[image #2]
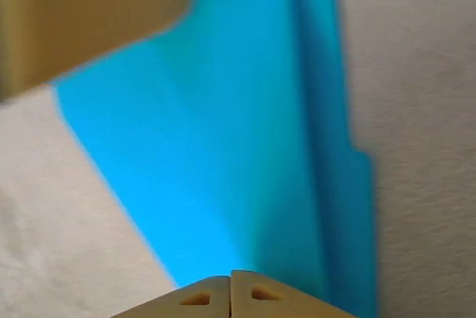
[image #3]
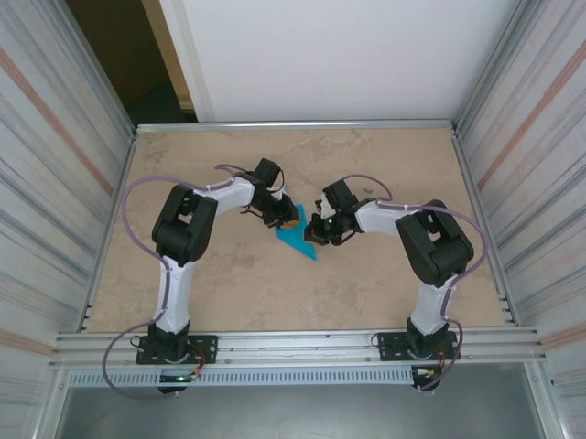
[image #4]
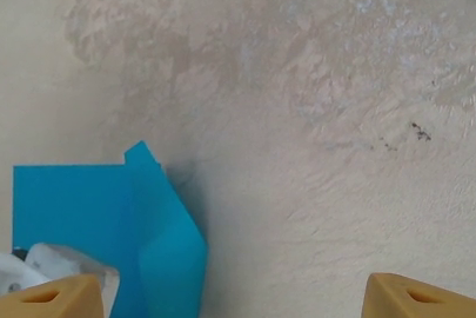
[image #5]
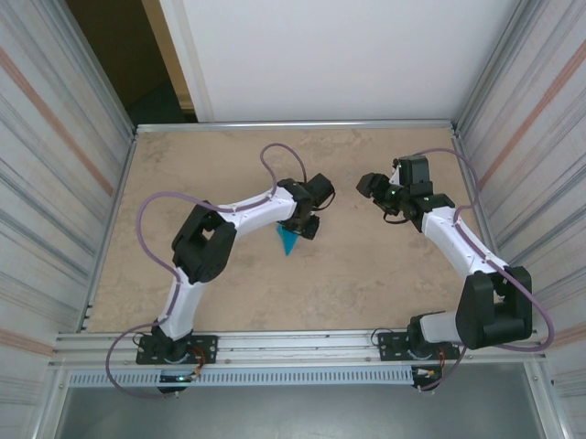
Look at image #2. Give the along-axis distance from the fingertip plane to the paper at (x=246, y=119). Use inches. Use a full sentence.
Measured along the approach axis, the fingertips are short of the paper at (x=246, y=119) by 0.7 inches.

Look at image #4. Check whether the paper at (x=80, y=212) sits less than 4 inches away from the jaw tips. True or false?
false

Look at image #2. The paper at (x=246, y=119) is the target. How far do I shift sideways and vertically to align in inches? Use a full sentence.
The end effector points straight at the paper at (x=246, y=119) after shifting 0.1 inches to the right and 1.2 inches up.

